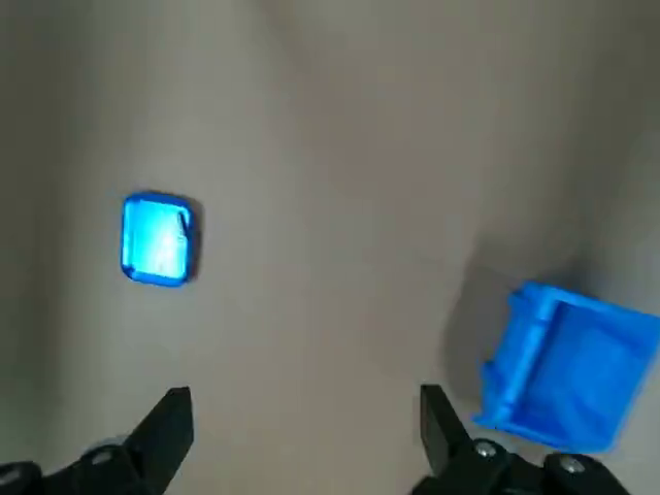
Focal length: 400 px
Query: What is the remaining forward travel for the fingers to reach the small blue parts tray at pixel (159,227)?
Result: 32.7 cm
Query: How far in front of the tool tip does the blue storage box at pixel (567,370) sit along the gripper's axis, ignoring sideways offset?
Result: 28.0 cm
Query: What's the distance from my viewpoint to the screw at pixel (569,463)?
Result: 8.9 cm
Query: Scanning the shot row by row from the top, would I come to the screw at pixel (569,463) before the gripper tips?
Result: No
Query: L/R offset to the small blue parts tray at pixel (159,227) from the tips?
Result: Left by 19.8 cm
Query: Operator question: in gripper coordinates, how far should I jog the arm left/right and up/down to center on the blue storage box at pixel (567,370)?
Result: Right by 27.3 cm, down by 11.5 cm
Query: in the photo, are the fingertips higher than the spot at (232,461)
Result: Yes
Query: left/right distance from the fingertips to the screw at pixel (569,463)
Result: Right by 6.3 cm
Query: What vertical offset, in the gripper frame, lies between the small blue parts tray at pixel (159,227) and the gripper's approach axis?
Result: Up by 4.3 cm
